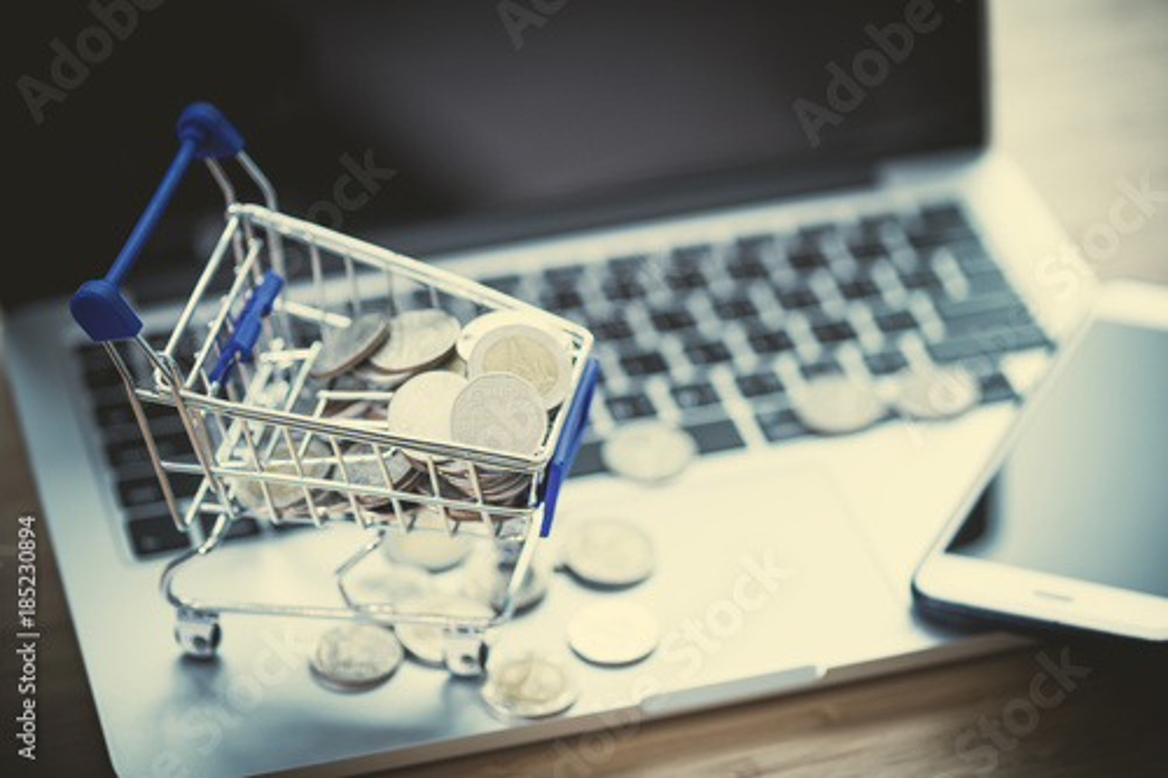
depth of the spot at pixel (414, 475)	49cm.
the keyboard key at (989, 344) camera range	59cm.
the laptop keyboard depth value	60cm.
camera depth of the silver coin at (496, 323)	51cm.
